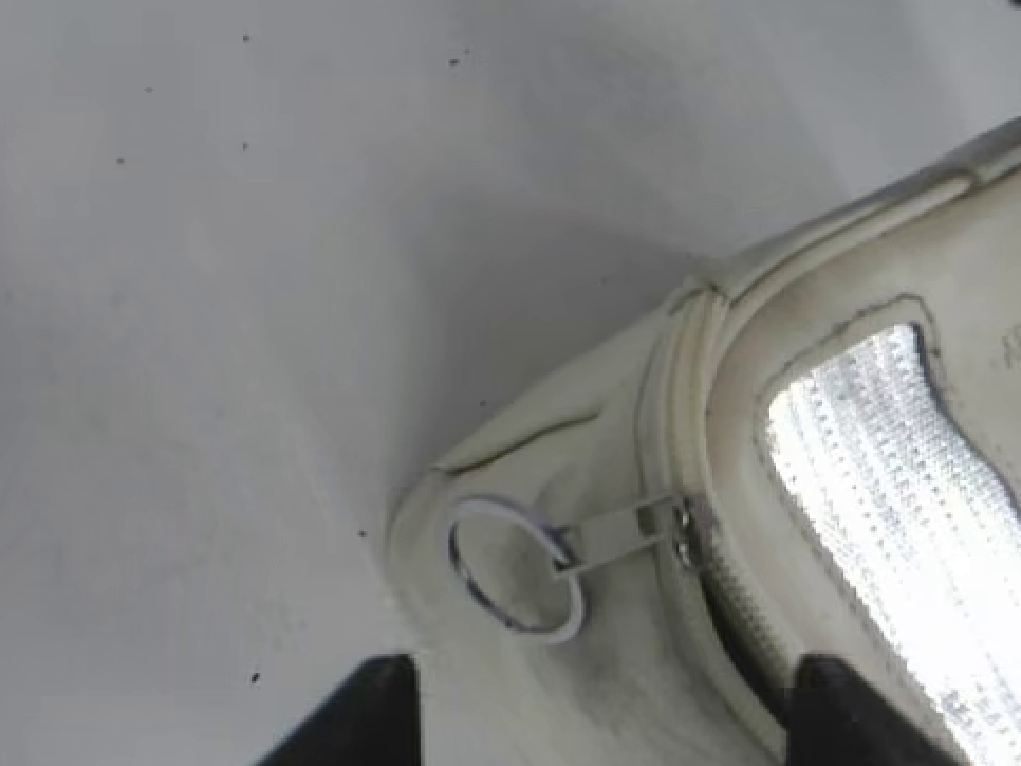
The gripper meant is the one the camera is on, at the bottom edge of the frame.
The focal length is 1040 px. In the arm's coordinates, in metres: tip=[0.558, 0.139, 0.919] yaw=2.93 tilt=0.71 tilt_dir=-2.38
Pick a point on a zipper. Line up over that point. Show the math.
Zipper: at (719, 585)
Where the gripper would land: (323, 704)
Offset right in the image ≈ 0.026 m
Offset up in the image ≈ 0.022 m
Image right, in the arm's axes = (cos(yaw), sin(yaw)) = (cos(2.93), sin(2.93)) = (-0.978, 0.210)
Image up, in the arm's axes = (-sin(yaw), cos(yaw)) = (-0.210, -0.978)
Move = offset right * image right + offset up * image up = 0.026 * (-0.978, 0.210) + 0.022 * (-0.210, -0.978) = (-0.030, -0.016) m
Goal = tip + move = (0.558, 0.139) + (-0.030, -0.016) = (0.528, 0.123) m
Distance to move = sqrt((-0.030)^2 + (-0.016)^2) = 0.034 m
Lined up to begin with (within 0.02 m)? 0.034 >= 0.02, so no
